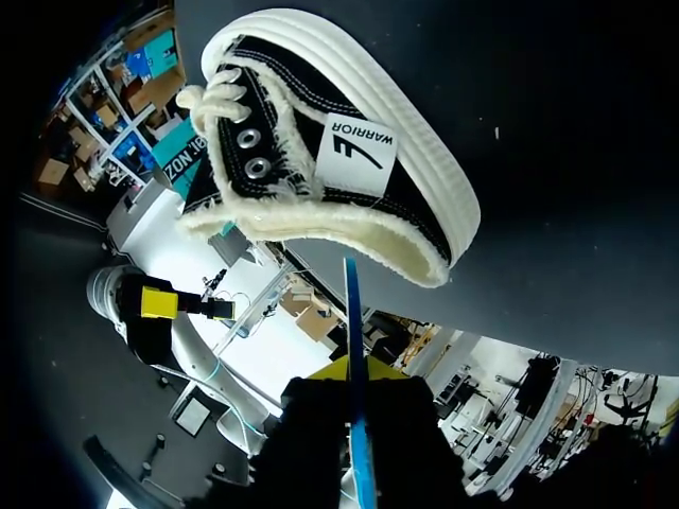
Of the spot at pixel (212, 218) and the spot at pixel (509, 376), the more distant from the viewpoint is the spot at pixel (509, 376).
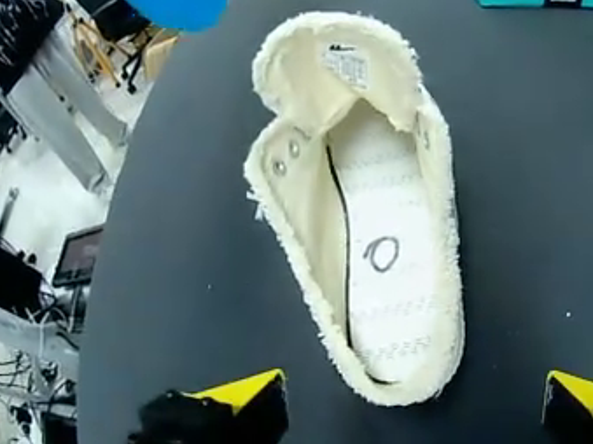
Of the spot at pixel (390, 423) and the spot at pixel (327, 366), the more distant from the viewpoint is the spot at pixel (327, 366).
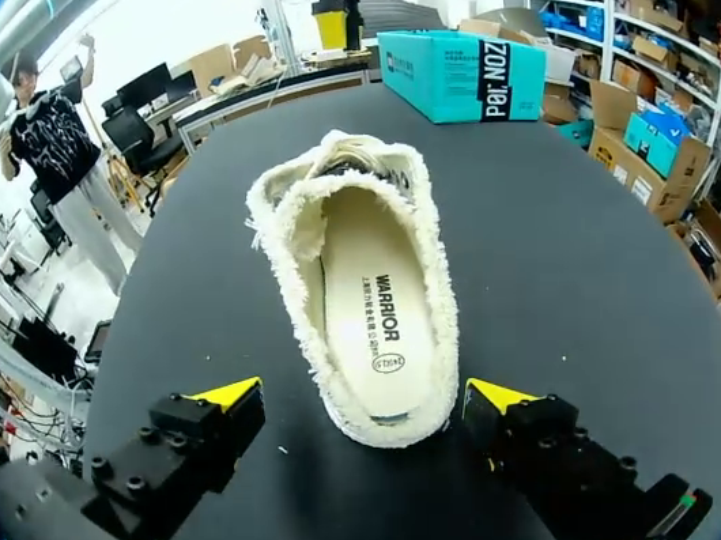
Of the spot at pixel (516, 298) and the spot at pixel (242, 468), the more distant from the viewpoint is the spot at pixel (516, 298).
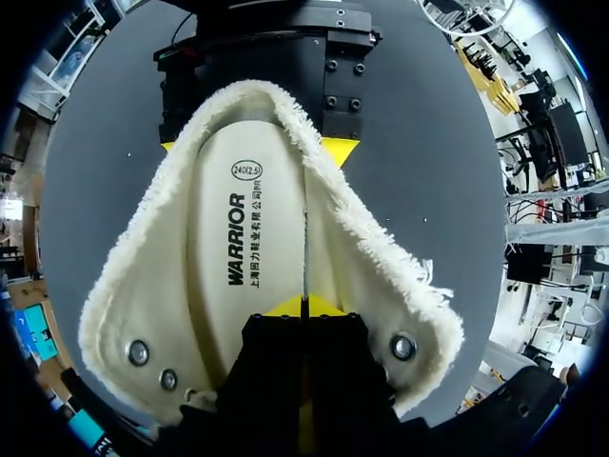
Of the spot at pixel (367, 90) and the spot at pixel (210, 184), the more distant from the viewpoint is the spot at pixel (367, 90).
